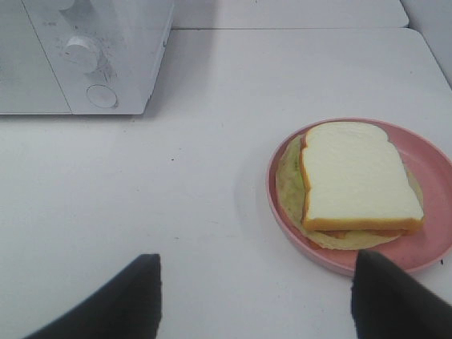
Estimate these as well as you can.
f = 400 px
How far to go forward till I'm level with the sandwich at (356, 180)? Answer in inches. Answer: 11 inches
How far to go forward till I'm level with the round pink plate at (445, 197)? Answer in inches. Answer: 12 inches
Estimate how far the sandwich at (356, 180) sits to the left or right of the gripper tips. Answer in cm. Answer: right by 10 centimetres
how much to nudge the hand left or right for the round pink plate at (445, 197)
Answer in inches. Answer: right by 8 inches
